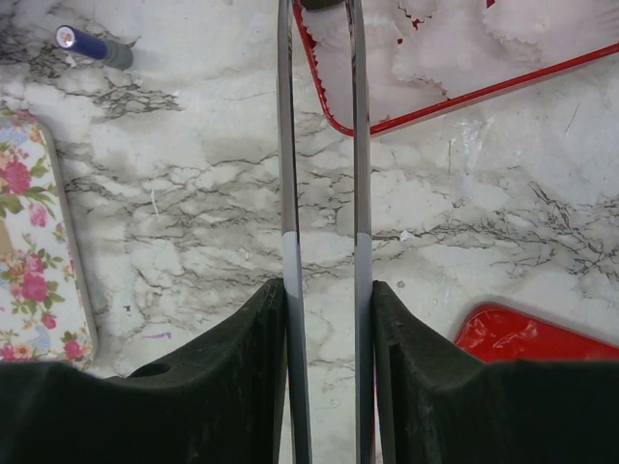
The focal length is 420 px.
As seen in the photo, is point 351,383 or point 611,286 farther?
point 351,383

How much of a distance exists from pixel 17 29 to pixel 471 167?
0.349 meters

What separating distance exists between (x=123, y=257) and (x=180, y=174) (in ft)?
0.282

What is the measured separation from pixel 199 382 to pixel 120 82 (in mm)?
318

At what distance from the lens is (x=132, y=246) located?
0.347m

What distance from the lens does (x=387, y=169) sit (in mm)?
295

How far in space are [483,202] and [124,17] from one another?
0.289 metres

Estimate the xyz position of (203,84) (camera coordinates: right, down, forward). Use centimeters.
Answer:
(-7.6, -10.6, 31.0)

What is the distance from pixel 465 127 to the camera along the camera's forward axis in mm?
279

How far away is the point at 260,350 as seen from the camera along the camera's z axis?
9.2cm

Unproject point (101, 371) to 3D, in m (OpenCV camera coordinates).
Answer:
(-0.180, 0.121, 0.377)

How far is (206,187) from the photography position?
12.80 inches

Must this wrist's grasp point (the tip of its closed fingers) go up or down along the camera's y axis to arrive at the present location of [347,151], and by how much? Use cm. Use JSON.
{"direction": "up", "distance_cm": 7.7}

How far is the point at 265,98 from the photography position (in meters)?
0.303

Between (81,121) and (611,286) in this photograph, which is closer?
(611,286)

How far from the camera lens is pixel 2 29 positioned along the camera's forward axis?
13.10 inches

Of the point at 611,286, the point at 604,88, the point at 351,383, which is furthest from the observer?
the point at 351,383

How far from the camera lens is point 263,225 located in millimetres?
322

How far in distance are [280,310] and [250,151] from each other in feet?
0.708

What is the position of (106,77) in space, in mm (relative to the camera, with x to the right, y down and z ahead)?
(-150, -114, 324)

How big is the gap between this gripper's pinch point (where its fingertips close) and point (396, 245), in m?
0.166

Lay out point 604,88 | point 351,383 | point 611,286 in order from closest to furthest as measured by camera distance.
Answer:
point 604,88
point 611,286
point 351,383

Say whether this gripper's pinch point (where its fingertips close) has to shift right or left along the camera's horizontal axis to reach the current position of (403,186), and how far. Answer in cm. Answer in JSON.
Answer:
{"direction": "right", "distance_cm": 6.0}

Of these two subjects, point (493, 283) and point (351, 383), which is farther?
point (351, 383)

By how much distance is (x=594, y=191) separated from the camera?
0.270 meters

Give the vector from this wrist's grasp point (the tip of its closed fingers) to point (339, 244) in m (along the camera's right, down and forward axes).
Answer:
(0.015, -0.011, 0.164)

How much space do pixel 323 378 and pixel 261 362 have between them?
10.30 inches
